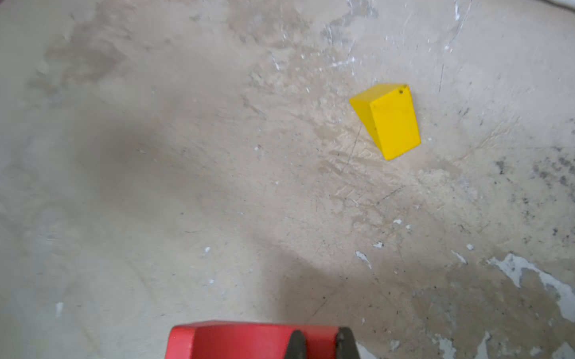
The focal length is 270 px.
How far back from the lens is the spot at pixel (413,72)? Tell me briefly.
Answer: Estimated at 21.0 centimeters.
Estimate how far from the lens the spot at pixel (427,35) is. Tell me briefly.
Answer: Maybe 22.1 centimeters.
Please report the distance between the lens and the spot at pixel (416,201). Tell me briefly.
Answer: Roughly 17.3 centimeters.
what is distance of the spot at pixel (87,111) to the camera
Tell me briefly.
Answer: Around 25.2 centimeters.
